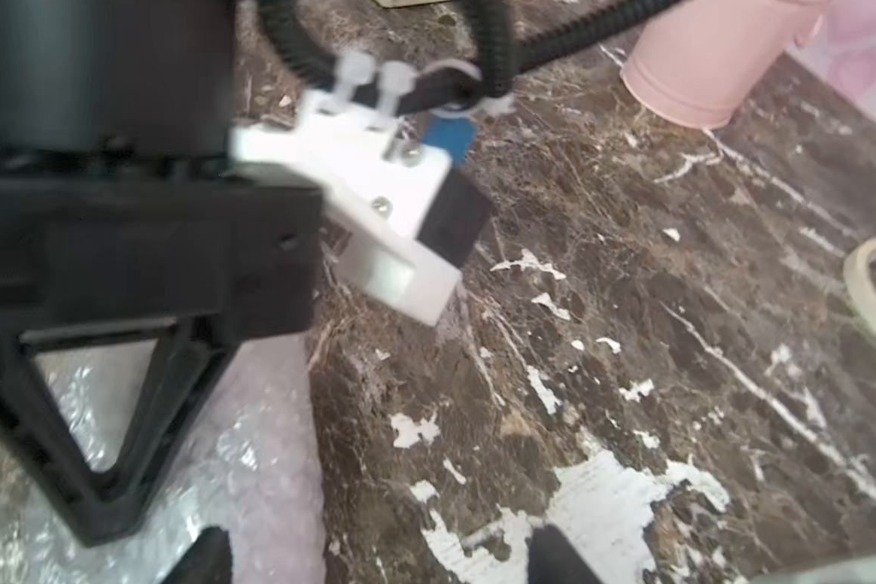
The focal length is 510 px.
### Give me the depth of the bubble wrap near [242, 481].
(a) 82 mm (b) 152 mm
b

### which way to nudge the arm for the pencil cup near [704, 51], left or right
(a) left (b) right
b

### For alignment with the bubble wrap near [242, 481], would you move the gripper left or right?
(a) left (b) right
a

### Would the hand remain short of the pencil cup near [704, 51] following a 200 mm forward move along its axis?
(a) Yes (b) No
a

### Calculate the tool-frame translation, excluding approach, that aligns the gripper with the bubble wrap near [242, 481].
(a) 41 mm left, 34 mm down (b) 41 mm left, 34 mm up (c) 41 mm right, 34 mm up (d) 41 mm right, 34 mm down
a

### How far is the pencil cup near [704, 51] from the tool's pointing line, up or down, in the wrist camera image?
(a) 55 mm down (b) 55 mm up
b

